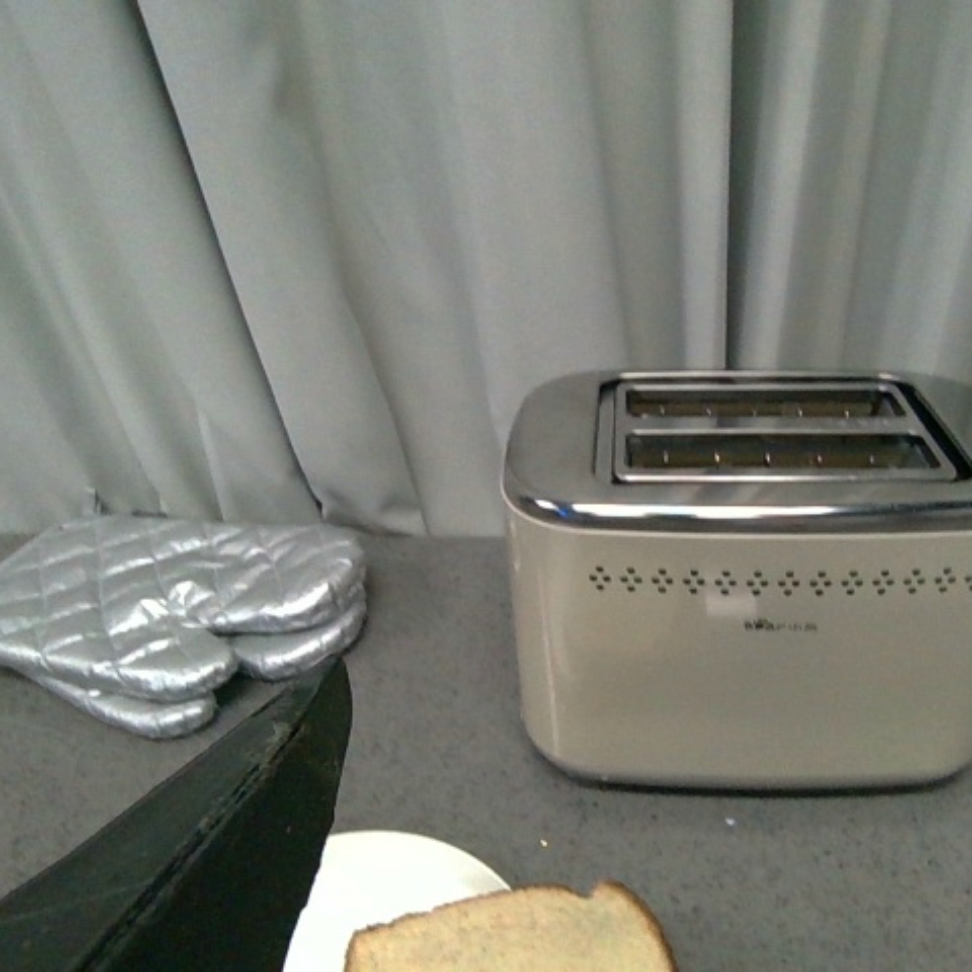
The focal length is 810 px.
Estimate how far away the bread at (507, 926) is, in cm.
34.0
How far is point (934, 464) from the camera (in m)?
0.361
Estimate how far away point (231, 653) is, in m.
0.475
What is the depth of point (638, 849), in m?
0.398
